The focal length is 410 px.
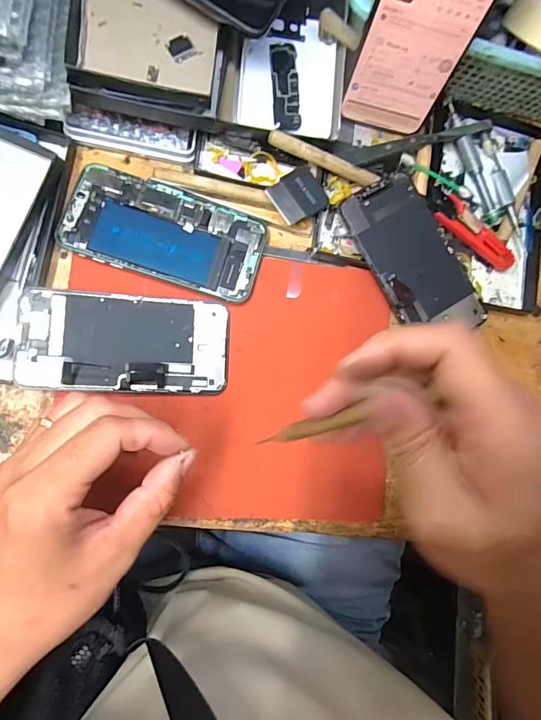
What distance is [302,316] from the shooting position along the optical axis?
33.6 cm

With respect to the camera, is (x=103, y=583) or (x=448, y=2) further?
(x=448, y=2)

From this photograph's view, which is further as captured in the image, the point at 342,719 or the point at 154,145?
the point at 154,145

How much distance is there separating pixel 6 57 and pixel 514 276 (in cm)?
41.3

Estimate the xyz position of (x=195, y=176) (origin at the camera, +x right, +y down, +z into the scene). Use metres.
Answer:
(-0.059, -0.145, 0.325)

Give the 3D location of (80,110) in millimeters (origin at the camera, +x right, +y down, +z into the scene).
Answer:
(-143, -188, 311)

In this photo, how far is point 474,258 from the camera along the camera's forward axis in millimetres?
370

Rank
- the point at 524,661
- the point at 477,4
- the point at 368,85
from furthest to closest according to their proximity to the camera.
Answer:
the point at 368,85 > the point at 477,4 > the point at 524,661

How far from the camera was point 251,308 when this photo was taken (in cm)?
32.7

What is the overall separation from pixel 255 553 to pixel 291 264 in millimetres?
323

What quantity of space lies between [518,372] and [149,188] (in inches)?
13.76

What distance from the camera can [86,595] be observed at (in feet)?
0.65

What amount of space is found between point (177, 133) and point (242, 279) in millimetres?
124

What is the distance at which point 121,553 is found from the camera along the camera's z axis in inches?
8.15

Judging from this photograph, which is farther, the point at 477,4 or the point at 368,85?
the point at 368,85

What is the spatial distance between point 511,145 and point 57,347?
0.43 metres

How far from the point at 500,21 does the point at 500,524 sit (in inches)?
15.39

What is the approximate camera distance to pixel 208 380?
31.3 centimetres

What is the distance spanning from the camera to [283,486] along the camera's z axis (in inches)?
12.62

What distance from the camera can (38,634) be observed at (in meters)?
0.19

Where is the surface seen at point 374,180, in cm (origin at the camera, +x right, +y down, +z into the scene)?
(8.5, -14.8, 33.8)

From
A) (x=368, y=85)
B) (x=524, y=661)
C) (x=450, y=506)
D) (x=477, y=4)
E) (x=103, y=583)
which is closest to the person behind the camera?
(x=450, y=506)

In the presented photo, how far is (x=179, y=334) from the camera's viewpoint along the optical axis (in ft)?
1.02
